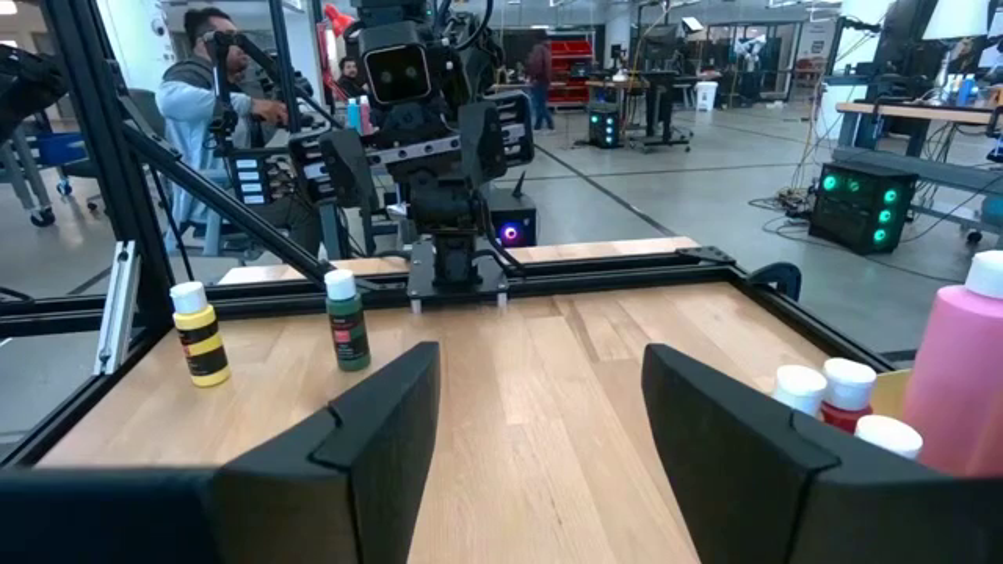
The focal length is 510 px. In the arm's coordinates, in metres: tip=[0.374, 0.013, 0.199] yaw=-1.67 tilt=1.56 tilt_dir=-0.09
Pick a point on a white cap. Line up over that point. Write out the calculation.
White cap: pixel (883, 430)
Going straight down, the gripper lands: below the image
Offset right in the image: about 0.180 m
Offset up in the image: about 0.119 m
Image right, in the arm's axes = (cos(yaw), sin(yaw)) = (cos(-1.67), sin(-1.67)) = (-0.099, -0.995)
Image up, in the arm's axes = (-sin(yaw), cos(yaw)) = (0.995, -0.099)
Move = offset right * image right + offset up * image up = 0.180 * (-0.099, -0.995) + 0.119 * (0.995, -0.099) = (0.101, -0.191) m
Goal = tip + move = (0.374, 0.013) + (0.101, -0.191) = (0.475, -0.178) m
Length of the move = sqrt(0.101^2 + (-0.191)^2) = 0.216 m
Already lined up (within 0.02 m)? 0.216 >= 0.02, so no
